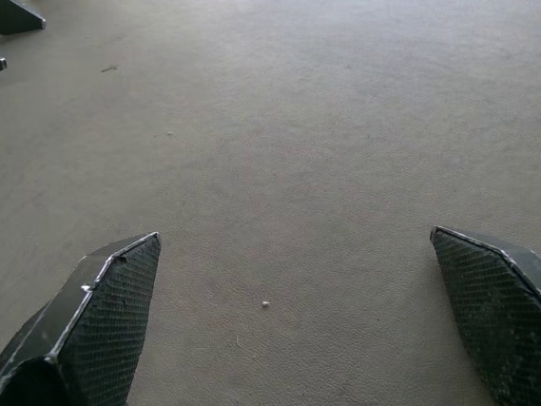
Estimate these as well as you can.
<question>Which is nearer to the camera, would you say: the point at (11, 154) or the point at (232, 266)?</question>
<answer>the point at (232, 266)</answer>
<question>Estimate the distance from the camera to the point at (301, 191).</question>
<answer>127 mm</answer>
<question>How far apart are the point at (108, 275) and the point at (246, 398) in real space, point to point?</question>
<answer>44 mm</answer>
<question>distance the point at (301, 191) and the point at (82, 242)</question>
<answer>76 mm</answer>
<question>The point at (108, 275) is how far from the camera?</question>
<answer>72 mm</answer>
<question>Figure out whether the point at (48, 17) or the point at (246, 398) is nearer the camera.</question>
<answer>the point at (246, 398)</answer>
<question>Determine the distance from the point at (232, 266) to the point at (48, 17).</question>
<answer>277 mm</answer>
